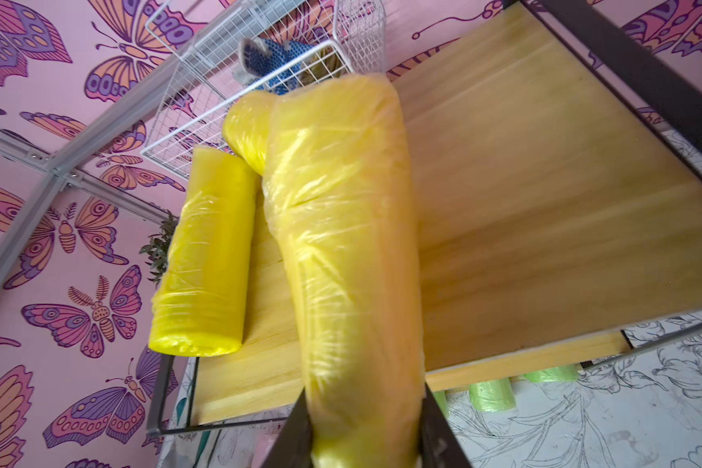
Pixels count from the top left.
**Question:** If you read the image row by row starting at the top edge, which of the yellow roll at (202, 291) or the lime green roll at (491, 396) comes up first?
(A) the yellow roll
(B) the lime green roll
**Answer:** (A) the yellow roll

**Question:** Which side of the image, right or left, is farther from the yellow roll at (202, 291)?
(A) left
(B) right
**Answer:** (B) right

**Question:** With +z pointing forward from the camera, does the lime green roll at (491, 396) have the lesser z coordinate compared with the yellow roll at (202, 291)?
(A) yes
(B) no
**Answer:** (B) no

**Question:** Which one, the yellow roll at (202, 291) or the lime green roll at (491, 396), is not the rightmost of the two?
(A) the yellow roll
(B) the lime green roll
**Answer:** (A) the yellow roll

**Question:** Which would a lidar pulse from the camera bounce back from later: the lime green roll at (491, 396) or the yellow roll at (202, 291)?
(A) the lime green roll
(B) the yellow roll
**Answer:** (A) the lime green roll

